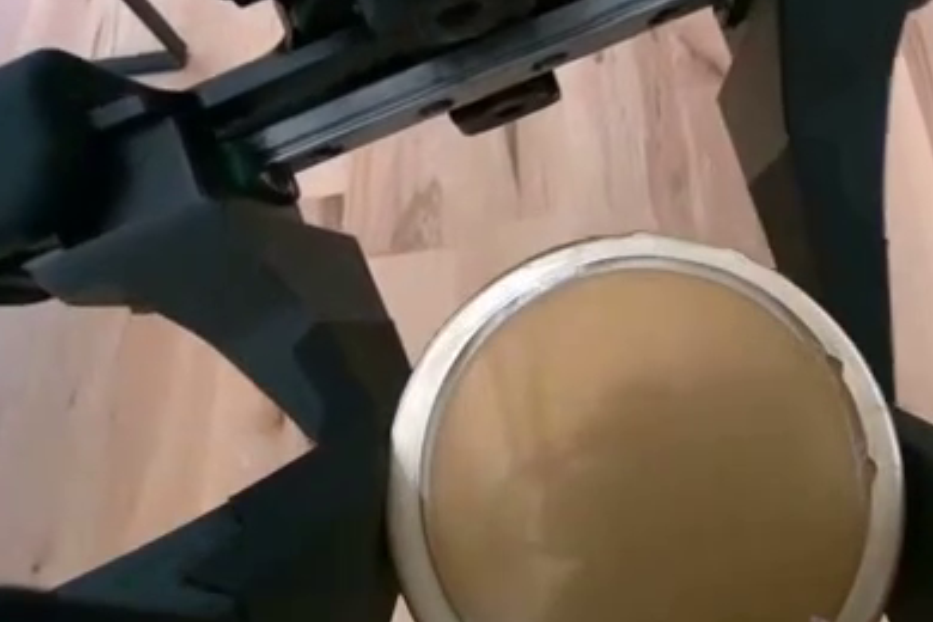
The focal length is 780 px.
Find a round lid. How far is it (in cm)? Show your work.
Location: (647, 486)
Endpoints: (393, 480), (898, 480)
Apparent size = 898 - 393 = 505 px
Physical size ≈ 5.6 cm
Depth = focal length * physical size / apparent size = 780 * 5.6 / 505 = 8.6 cm
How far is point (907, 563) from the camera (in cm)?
8.7
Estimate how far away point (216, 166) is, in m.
0.118
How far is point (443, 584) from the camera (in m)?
0.087
